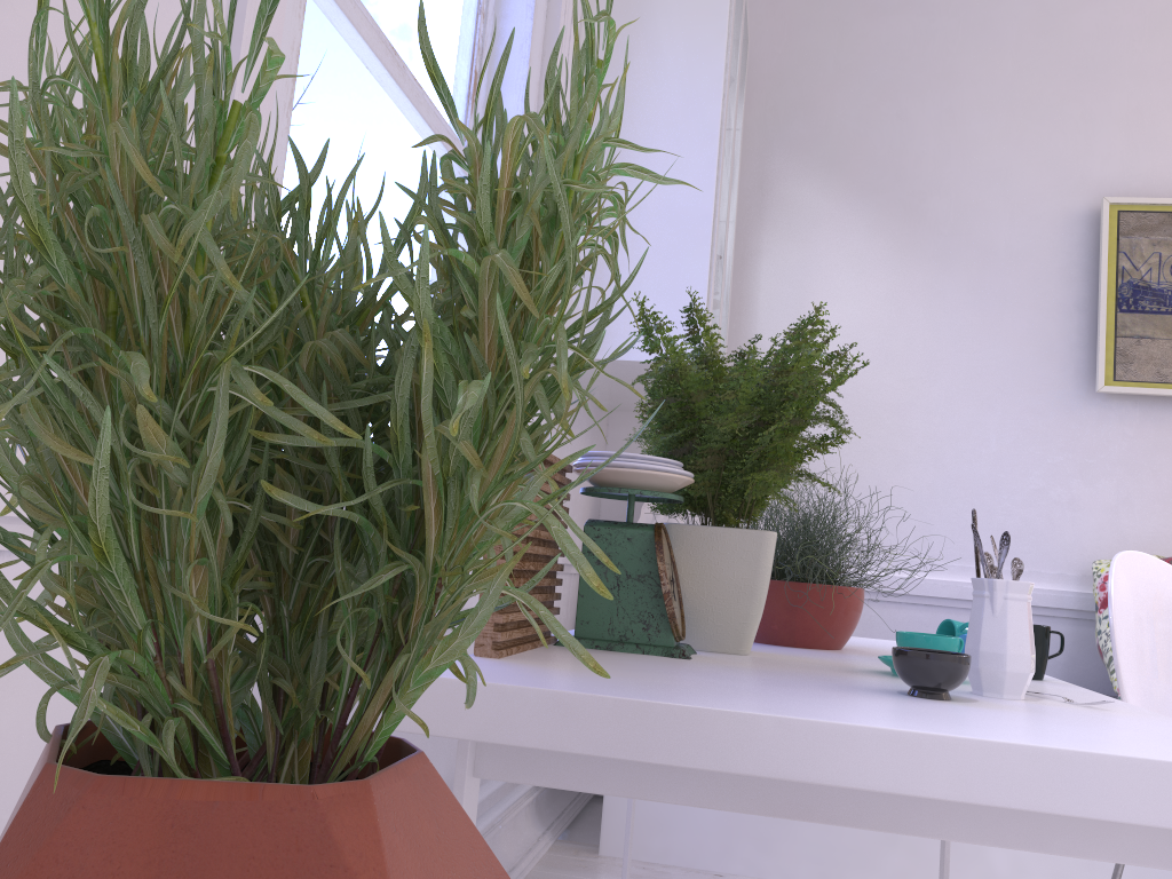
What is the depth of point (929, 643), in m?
1.28
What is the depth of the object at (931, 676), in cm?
106.6
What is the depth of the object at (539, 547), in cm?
122.0
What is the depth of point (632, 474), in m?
1.34
